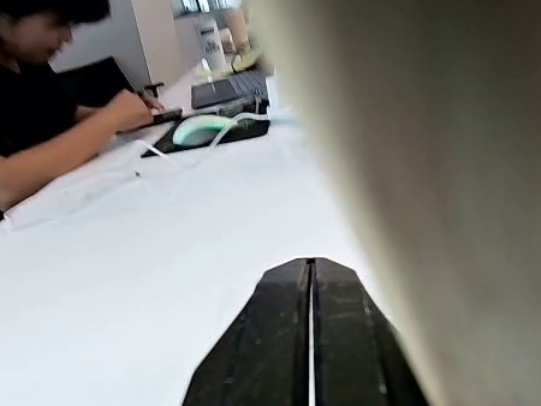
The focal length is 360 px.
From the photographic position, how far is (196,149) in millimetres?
685

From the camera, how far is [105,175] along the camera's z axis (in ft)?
2.189

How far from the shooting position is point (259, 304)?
73 mm

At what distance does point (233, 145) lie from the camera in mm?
651

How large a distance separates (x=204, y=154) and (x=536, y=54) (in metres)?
0.614

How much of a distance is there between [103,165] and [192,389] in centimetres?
73.5

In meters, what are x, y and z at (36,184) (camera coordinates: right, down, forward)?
(-0.415, -0.030, 0.707)

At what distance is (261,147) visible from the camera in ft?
2.013

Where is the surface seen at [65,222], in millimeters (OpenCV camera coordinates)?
(-269, 29, 513)

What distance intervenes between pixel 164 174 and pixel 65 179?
219mm

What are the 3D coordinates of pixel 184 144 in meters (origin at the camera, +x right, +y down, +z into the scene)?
(-0.157, -0.106, 0.712)

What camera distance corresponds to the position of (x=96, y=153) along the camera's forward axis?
801mm

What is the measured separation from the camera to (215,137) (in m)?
0.687

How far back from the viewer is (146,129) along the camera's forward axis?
0.907 m

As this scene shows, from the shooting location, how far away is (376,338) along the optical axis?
0.061 metres
